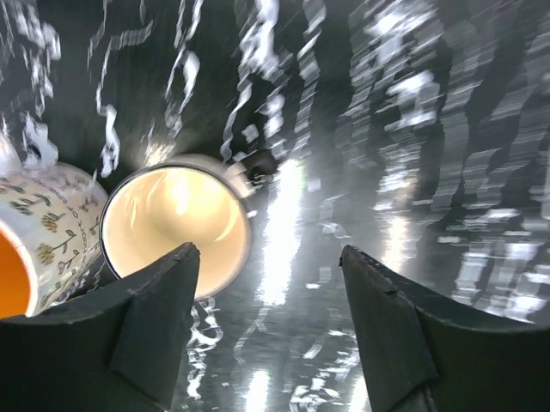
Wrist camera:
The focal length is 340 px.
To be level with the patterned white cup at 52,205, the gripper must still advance 4.6 centimeters.
